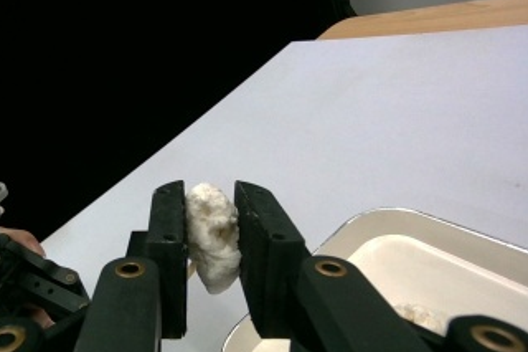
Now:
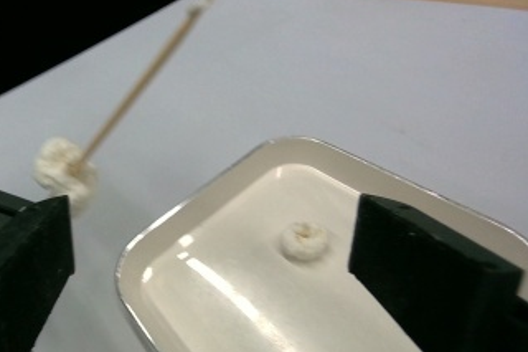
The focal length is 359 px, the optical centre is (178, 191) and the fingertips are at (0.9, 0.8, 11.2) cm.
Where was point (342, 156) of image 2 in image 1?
[440, 225]
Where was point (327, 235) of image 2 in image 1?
[437, 319]
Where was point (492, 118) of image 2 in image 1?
out of view
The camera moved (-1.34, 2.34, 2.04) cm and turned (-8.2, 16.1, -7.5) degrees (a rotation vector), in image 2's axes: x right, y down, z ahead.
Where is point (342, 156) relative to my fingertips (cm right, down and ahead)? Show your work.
In image 1: (440, 225)
Lens distortion: small
Without the rotation = (440, 225) rotated by (8.2, -16.1, 7.5) degrees = (305, 195)
Disparity in y = 195 - 156 = 39 px
Pixels from centre = 195 - 191 = 4 px
Depth = (focal length * move down - pixels from centre * move ahead) / disparity = (359 * 2.34 - 4 * 2.04) / 39 = (840.06 - 8.16) / 39 = 831.9 / 39 = 21.3 cm
Right of the camera = (x - centre x) * depth / focal length = (342 - 178) * 21.3 / 359 = 9.7 cm
Down from the camera = (y - centre y) * depth / focal length = (156 - 191) * 21.3 / 359 = -2.1 cm
Offset = (right, down, depth) - fingertips = (9.7, -2.1, 21.3) - (0.9, 0.8, 11.2) = (8.8, -2.9, 10.1) cm
Between the fingers? no
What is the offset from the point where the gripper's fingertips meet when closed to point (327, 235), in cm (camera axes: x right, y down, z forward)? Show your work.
In image 1: (437, 319)
Lens distortion: small
Without the rotation = (437, 319) rotated by (8.2, -16.1, 7.5) degrees = (288, 272)
Disparity in x = 288 - 327 = -39 px
Pixels from centre = 288 - 178 = 110 px
Depth = (focal length * move right - pixels from centre * move ahead) / disparity = (359 * (-1.34) - 110 * 2.04) / (-39) = (-481.06 - 224.4) / (-39) = -705.46 / (-39) = 18.1 cm
Right of the camera = (x - centre x) * depth / focal length = (327 - 178) * 18.1 / 359 = 7.5 cm
Down from the camera = (y - centre y) * depth / focal length = (235 - 191) * 18.1 / 359 = 2.2 cm
Offset = (right, down, depth) - fingertips = (7.5, 2.2, 18.1) - (0.9, 0.8, 11.2) = (6.6, 1.4, 6.9) cm
Between the fingers? no
